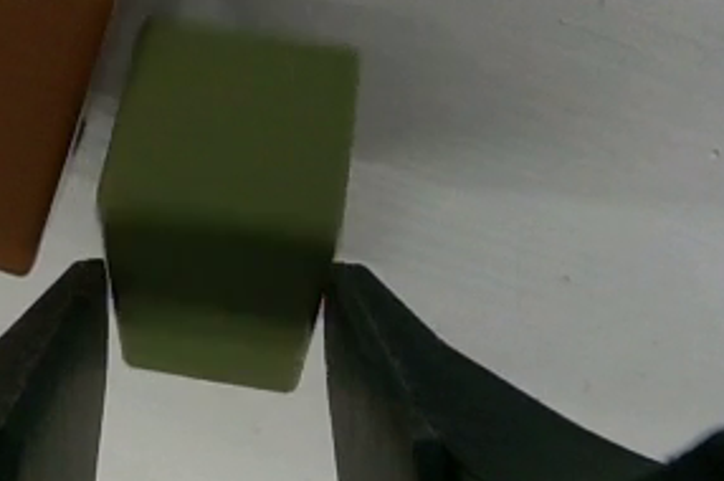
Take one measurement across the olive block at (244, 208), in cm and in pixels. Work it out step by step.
Actual span ≈ 2.9 cm
Edge pixels: (99, 184), (341, 225)
Span in pixels = √((341 − 99)² + (225 − 184)²) = 245 px
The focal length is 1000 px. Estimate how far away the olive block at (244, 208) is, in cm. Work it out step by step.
Depth = focal length × actual span ÷ span in pixels = 1000 × 2.9 ÷ 245 = 11.8 cm
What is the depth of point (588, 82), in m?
0.150
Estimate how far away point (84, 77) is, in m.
0.129
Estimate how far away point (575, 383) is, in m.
0.198
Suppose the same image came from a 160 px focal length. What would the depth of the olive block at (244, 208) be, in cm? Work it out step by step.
Depth = focal length × actual span ÷ span in pixels = 160 × 2.9 ÷ 245 = 1.9 cm
